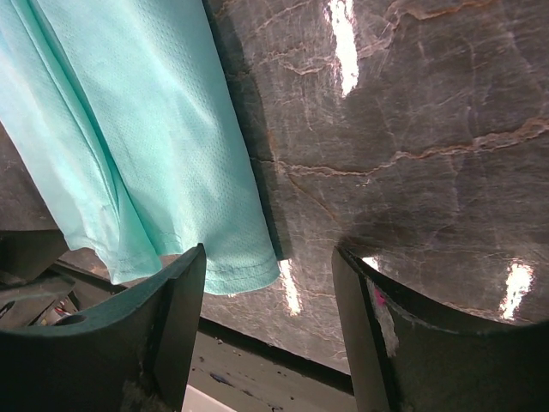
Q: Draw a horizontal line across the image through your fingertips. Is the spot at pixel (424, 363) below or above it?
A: Below
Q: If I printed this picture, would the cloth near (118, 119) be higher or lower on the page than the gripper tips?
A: Higher
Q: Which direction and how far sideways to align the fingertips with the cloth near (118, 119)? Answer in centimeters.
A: Left by 7.5 centimeters
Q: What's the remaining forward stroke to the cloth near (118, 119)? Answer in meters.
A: 0.061 meters
